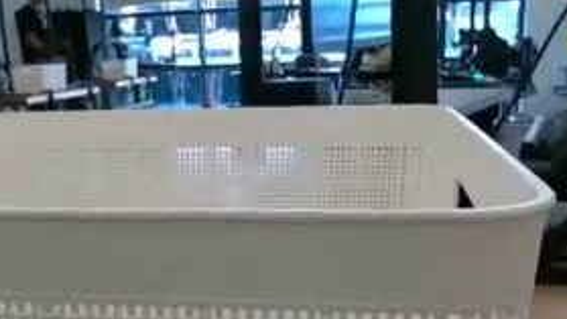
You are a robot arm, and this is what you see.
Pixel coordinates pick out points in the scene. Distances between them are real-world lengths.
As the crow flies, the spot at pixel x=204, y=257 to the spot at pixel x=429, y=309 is 5.3 centimetres.
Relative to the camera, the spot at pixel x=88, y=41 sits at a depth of 469.3 centimetres.
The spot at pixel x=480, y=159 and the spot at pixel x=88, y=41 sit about 473.7 centimetres from each other.
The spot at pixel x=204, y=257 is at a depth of 15.1 centimetres.
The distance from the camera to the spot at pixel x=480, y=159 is 25.7 centimetres.
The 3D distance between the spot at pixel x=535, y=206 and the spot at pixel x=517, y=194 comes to 4.5 centimetres.
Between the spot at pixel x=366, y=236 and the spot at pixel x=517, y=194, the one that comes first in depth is the spot at pixel x=366, y=236.
